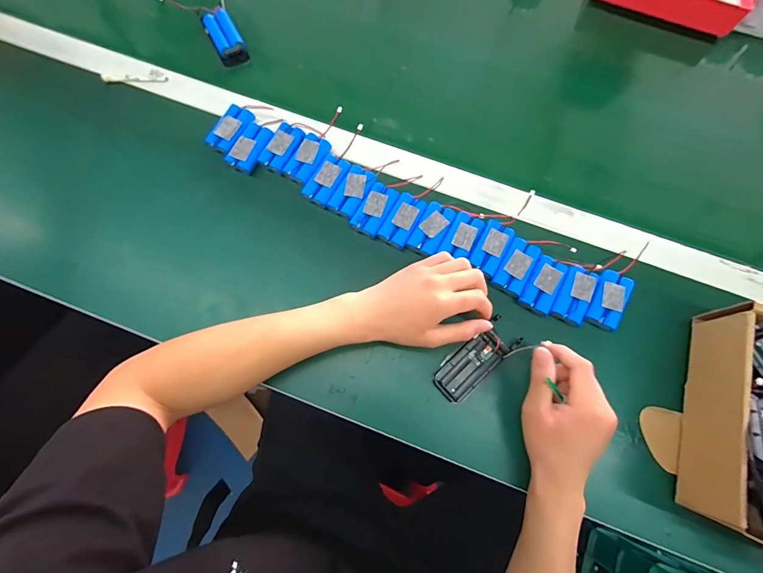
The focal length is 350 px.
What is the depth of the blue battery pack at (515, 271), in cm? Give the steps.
Endpoints: (527, 243), (501, 290)
True size ~ 6.3 cm
Size in pixels = sqrt((527 - 501)**2 + (290 - 243)**2) = 54 px
Depth = focal length * true size / size in pixels = 350 * 6.3 / 54 = 40.8 cm
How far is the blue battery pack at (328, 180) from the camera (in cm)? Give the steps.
Endpoints: (341, 159), (312, 201)
True size ~ 6.3 cm
Size in pixels = sqrt((341 - 312)**2 + (201 - 159)**2) = 51 px
Depth = focal length * true size / size in pixels = 350 * 6.3 / 51 = 43.2 cm
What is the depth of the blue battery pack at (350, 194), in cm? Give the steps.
Endpoints: (365, 170), (337, 212)
True size ~ 6.4 cm
Size in pixels = sqrt((365 - 337)**2 + (212 - 170)**2) = 50 px
Depth = focal length * true size / size in pixels = 350 * 6.4 / 50 = 44.8 cm
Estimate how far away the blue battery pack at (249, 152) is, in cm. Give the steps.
Endpoints: (264, 127), (236, 169)
True size ~ 6.6 cm
Size in pixels = sqrt((264 - 236)**2 + (169 - 127)**2) = 50 px
Depth = focal length * true size / size in pixels = 350 * 6.6 / 50 = 46.2 cm
